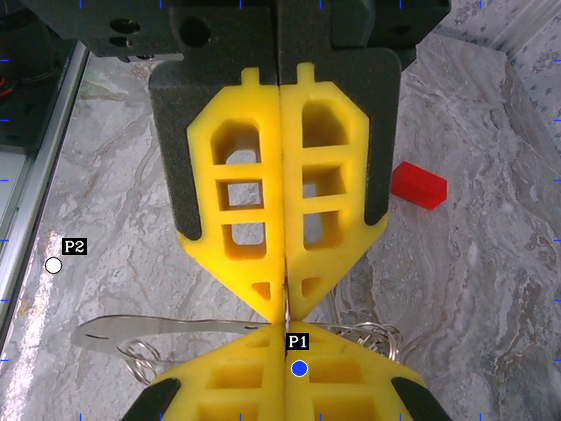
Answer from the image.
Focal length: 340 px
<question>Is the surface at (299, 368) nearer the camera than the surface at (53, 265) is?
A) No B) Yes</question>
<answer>B) Yes</answer>
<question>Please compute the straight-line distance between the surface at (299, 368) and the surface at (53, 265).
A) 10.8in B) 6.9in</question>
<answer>A) 10.8in</answer>
